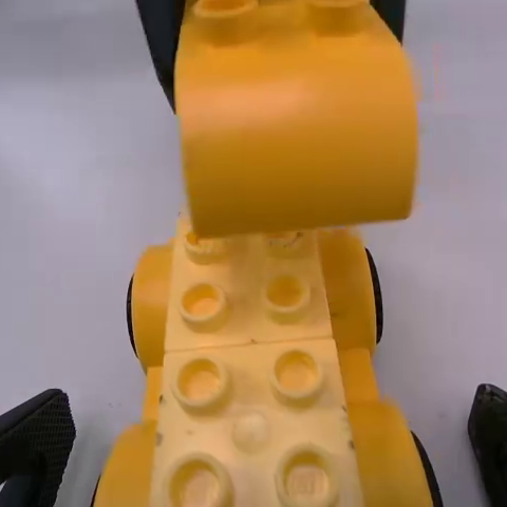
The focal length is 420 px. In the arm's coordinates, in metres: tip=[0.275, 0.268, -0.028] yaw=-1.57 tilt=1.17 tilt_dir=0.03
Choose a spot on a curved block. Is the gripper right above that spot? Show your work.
Curved block: pixel (297, 127)
Spot straight below the gripper: (269, 410)
Gap right in the picture ~ 0.008 m
Gap up in the picture ~ 0.012 m
Picture right, in the arm's axes = (cos(yaw), sin(yaw)) = (cos(-1.57), sin(-1.57)) = (0.001, -1.000)
Picture up, in the arm's axes = (-sin(yaw), cos(yaw)) = (1.000, 0.001)
Move = gap right * picture right + gap up * picture up = 0.008 * (0.001, -1.000) + 0.012 * (1.000, 0.001) = (0.012, -0.008) m
Target = tip + move = (0.275, 0.268) + (0.012, -0.008) = (0.287, 0.260) m
Length of the move = sqrt(0.012**2 + (-0.008)**2) = 0.014 m
Lined up (within 0.02 m)? 0.014 < 0.02, so yes
